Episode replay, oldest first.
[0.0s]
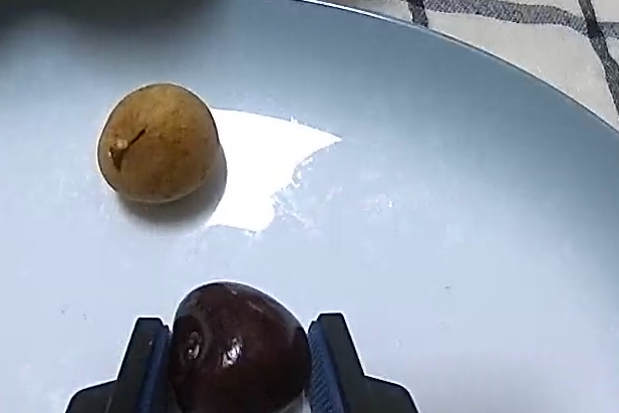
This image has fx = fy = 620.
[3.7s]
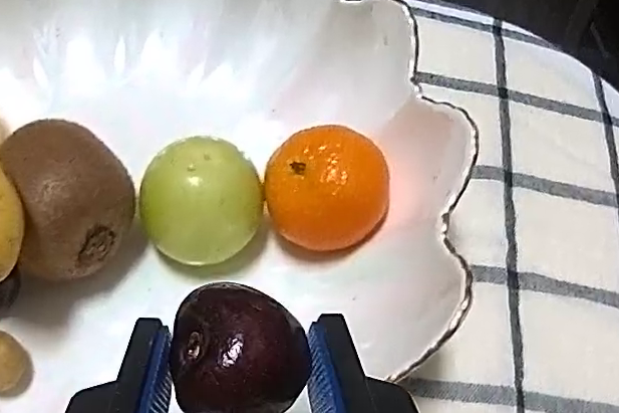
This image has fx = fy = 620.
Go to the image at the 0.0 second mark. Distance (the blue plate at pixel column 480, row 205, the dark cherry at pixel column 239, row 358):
7 cm
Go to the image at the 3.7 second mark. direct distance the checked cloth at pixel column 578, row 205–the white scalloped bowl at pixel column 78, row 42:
26 cm
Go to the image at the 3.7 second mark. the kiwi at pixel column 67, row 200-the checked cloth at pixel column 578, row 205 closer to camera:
The kiwi
